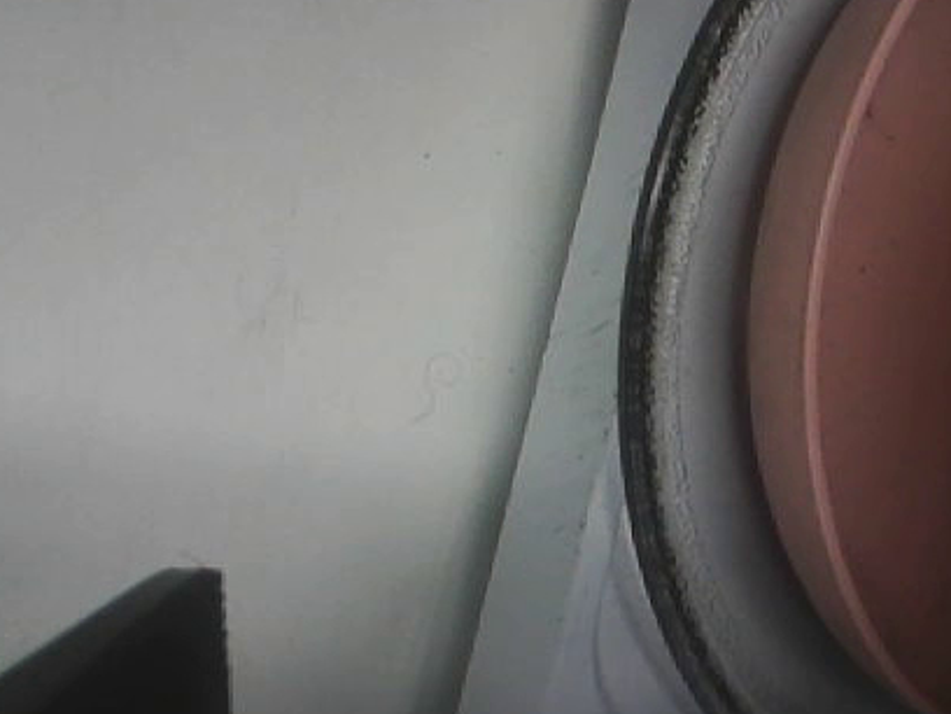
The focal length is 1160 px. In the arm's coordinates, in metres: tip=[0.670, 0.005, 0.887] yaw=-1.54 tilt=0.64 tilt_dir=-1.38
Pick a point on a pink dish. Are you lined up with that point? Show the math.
Pink dish: at (896, 372)
Where the gripper would land if it went straight down: (202, 359)
Offset right in the picture ≈ 0.146 m
Offset up in the picture ≈ -0.015 m
Picture right, in the arm's axes = (cos(yaw), sin(yaw)) = (cos(-1.54), sin(-1.54)) = (0.031, -1.000)
Picture up, in the arm's axes = (-sin(yaw), cos(yaw)) = (1.000, 0.031)
Move = offset right · picture right + offset up · picture up = 0.146 · (0.031, -1.000) + (-0.015) · (1.000, 0.031) = (-0.010, -0.146) m
Goal = tip + move = (0.670, 0.005) + (-0.010, -0.146) = (0.660, -0.141) m
Distance to move = √((-0.010)² + (-0.146)²) = 0.146 m
Lined up (within 0.02 m)? 0.146 ≥ 0.02, so no
